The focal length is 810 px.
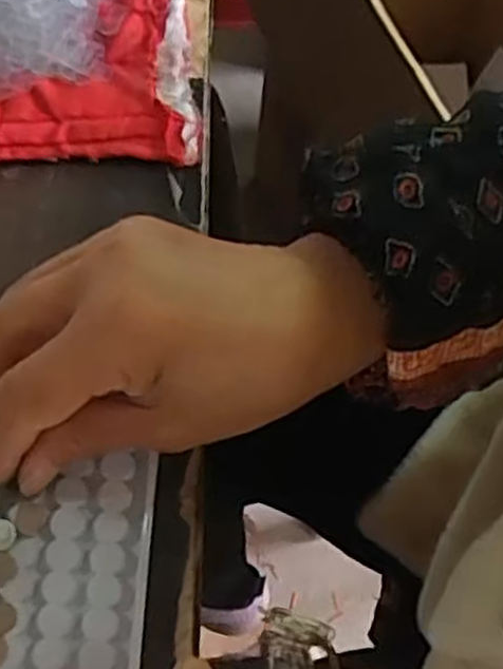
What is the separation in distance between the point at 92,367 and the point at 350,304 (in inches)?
3.40

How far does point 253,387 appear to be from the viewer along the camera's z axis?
256 mm

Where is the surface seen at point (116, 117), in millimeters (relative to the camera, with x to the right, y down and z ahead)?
(-58, -90, 357)

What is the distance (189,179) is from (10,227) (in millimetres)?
78

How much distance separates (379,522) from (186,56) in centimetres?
25.8

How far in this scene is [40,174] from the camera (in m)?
0.35

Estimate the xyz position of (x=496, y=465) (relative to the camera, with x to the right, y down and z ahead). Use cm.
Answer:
(11.8, 6.5, 39.2)

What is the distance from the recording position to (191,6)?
0.39m

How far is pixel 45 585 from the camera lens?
276mm

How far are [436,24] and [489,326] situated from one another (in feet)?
2.90

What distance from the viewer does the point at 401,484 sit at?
0.44 m

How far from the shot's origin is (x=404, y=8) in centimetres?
103.1

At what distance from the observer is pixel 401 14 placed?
1038 mm

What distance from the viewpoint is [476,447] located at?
0.42 metres

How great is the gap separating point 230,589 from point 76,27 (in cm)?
54.1

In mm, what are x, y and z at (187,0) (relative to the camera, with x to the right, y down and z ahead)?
(-30, -149, 390)

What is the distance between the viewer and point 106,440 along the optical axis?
267 mm
